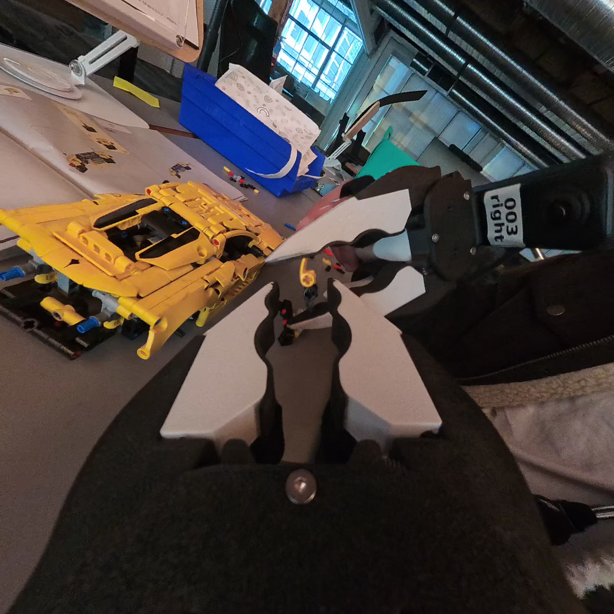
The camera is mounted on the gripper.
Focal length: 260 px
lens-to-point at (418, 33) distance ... 4499 millimeters.
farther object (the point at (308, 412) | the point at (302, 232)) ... The point at (308, 412).
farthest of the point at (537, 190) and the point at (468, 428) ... The point at (537, 190).
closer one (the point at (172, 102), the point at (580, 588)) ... The point at (580, 588).
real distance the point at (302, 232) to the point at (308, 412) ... 151 millimeters.
